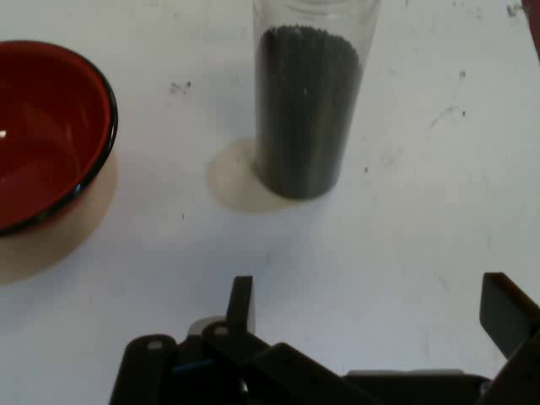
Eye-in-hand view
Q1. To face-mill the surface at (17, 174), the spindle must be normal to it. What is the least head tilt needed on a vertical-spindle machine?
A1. 3 degrees.

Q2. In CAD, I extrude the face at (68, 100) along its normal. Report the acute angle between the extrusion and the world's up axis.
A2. 66 degrees.

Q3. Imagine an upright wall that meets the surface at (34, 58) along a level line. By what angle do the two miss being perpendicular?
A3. 63 degrees.

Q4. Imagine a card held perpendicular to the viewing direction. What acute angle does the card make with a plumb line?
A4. 60 degrees.

